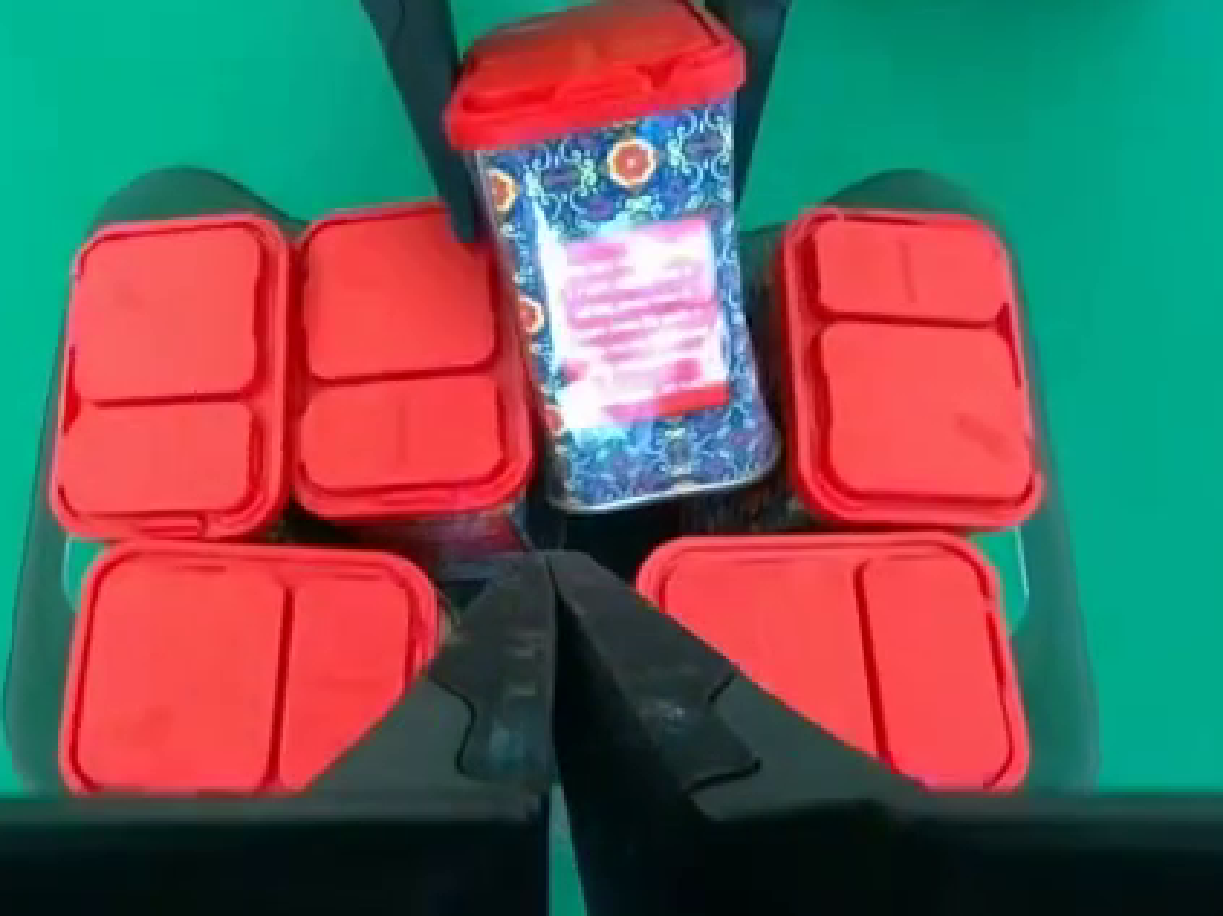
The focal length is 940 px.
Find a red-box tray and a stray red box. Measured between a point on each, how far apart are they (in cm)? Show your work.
Red-box tray: at (169, 469), depth ≈ 17.9 cm
Stray red box: at (851, 616), depth ≈ 16.8 cm
Gap in the image plane ≈ 12.9 cm
Depth gap = 17.9 - 16.8 = 1.1 cm
Distance = √(gap in the image plane² + depth gap²) = √(12.9² + 1.1²) = 12.9 cm
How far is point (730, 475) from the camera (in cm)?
17.6
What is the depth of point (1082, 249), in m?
0.285
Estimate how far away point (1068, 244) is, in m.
0.286
